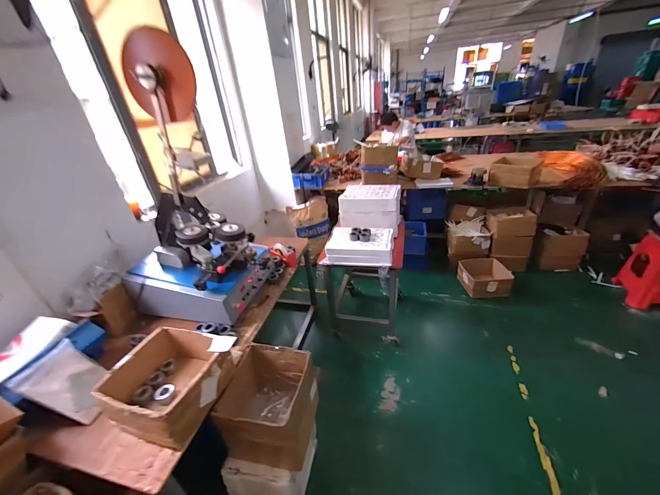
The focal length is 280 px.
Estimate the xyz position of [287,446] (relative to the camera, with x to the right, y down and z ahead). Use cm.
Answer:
(-16.0, 74.4, 103.9)

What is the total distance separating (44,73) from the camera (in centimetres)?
112.4

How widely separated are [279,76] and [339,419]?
8.557 ft

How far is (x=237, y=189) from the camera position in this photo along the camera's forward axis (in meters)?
2.633

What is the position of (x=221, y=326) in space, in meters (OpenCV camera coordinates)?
(-0.503, 0.366, 1.281)

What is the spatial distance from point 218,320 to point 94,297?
550 mm

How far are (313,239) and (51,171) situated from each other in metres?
1.861

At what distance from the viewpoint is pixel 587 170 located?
2.137 meters

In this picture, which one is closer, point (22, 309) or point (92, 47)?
point (22, 309)

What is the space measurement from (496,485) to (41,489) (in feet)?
6.123

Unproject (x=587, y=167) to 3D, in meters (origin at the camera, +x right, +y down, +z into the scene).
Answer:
(1.984, -0.614, 2.136)

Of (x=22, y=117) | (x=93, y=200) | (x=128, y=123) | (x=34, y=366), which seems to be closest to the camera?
(x=34, y=366)

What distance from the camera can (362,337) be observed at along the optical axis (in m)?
1.912

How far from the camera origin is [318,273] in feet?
5.697

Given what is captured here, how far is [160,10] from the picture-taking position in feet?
5.799

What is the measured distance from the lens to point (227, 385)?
105.3cm

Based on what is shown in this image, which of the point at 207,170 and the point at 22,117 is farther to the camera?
the point at 207,170

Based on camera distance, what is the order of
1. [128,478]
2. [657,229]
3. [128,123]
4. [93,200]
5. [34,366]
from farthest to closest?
[657,229] → [128,123] → [93,200] → [34,366] → [128,478]

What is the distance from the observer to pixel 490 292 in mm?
2084

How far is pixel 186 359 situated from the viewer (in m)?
1.139

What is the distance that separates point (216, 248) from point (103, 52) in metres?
1.177

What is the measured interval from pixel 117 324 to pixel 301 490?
1.134 metres

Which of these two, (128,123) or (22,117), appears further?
(128,123)
